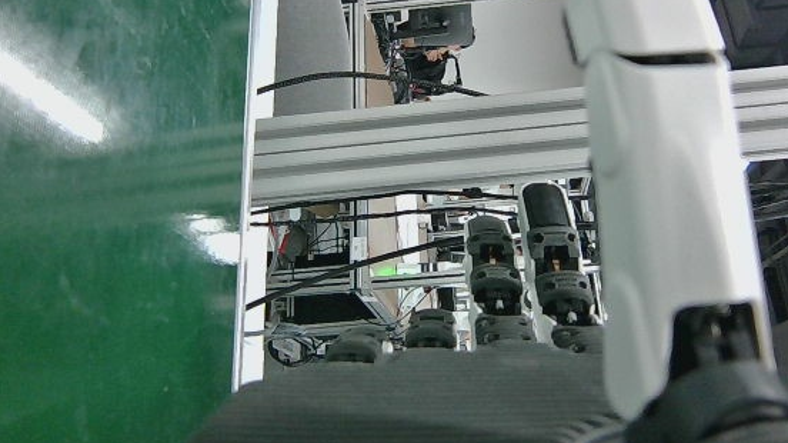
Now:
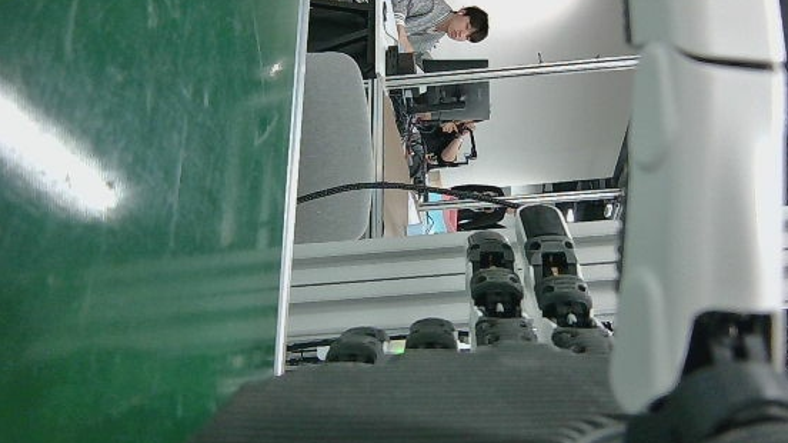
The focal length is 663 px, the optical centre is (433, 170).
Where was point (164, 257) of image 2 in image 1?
[136, 60]
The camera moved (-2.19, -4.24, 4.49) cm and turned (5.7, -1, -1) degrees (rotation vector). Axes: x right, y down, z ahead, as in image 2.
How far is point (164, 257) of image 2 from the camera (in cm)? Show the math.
Same point in image 1: (136, 60)
Lens distortion: small
Corrected for the turn = (136, 60) rotated by (-5.7, 1, 1) degrees = (155, 123)
Disparity in y = 123 - 257 = -134 px
Pixels from centre = 123 - 170 = -47 px
Depth = (focal length · move down - pixels from centre · move ahead) / disparity = (663 · (-4.24) - (-47) · 4.49) / (-134) = (-2811.12 - (-211.03)) / (-134) = -2600.09 / (-134) = 19.4 cm
